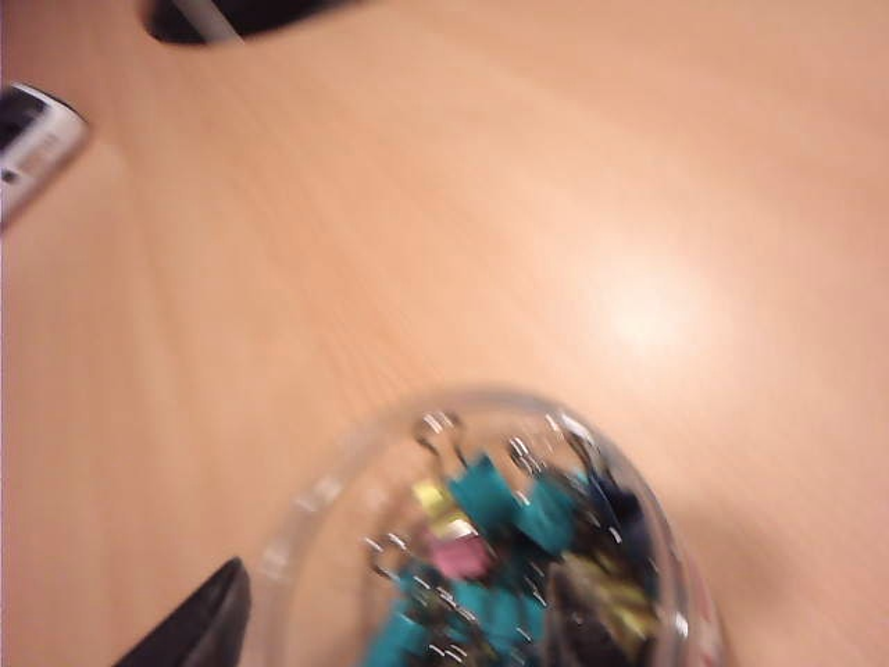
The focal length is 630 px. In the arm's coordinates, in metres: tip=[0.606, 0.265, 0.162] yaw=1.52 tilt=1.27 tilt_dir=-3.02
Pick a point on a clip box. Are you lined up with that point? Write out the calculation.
Clip box: at (486, 534)
Where the gripper would land if it went straight down: below the image
Offset right in the image ≈ -0.023 m
Offset up in the image ≈ 0.039 m
Image right, in the arm's axes = (cos(yaw), sin(yaw)) = (cos(1.52), sin(1.52)) = (0.051, 0.999)
Image up, in the arm's axes = (-sin(yaw), cos(yaw)) = (-0.999, 0.051)
Move = offset right × image right + offset up × image up = -0.023 × (0.051, 0.999) + 0.039 × (-0.999, 0.051) = (-0.040, -0.021) m
New position = tip + move = (0.606, 0.265) + (-0.040, -0.021) = (0.566, 0.244) m
Distance to move = √((-0.040)² + (-0.021)²) = 0.045 m
Lined up (within 0.02 m)? 0.045 ≥ 0.02, so no
